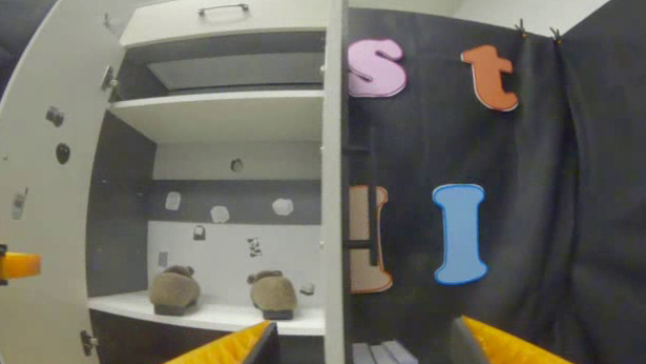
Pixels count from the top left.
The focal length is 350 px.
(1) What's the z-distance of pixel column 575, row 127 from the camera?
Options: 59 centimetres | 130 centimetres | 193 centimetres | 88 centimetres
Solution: 88 centimetres
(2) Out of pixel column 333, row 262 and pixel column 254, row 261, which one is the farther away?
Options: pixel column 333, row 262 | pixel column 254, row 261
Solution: pixel column 254, row 261
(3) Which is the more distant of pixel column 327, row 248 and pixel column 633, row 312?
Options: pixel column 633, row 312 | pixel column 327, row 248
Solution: pixel column 633, row 312
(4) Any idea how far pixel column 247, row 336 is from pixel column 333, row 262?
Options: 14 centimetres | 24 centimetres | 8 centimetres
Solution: 14 centimetres
